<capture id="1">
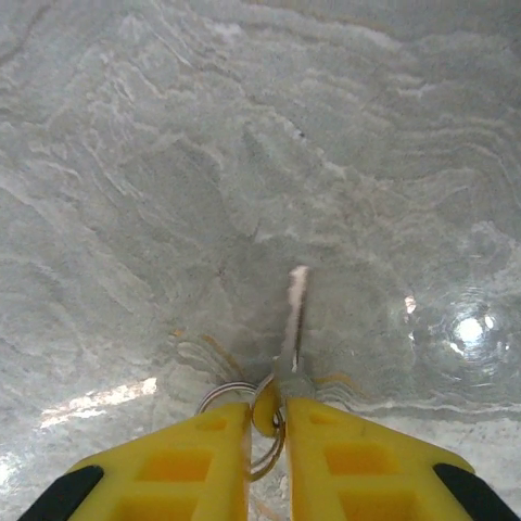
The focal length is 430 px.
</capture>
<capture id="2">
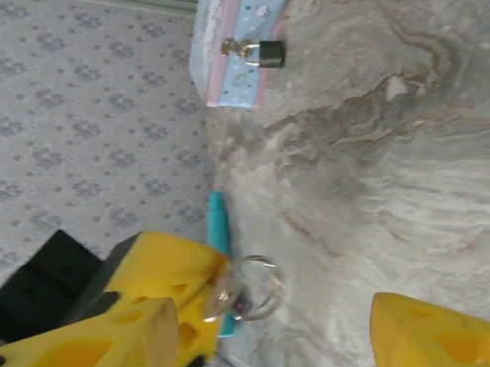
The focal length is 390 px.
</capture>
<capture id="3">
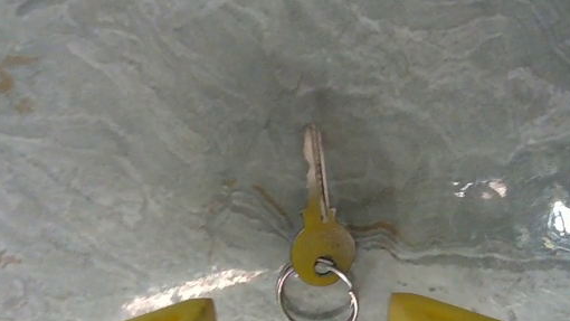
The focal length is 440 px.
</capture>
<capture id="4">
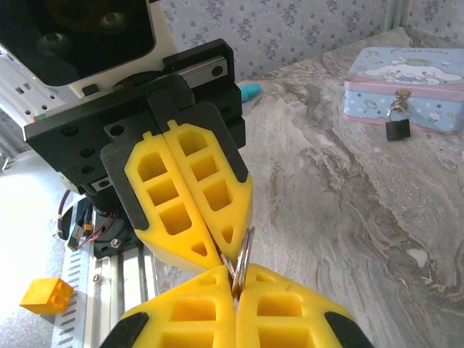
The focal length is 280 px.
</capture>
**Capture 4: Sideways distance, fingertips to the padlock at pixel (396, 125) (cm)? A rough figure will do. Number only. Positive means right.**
+25

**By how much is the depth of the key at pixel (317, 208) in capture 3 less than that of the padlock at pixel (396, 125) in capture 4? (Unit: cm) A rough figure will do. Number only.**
32

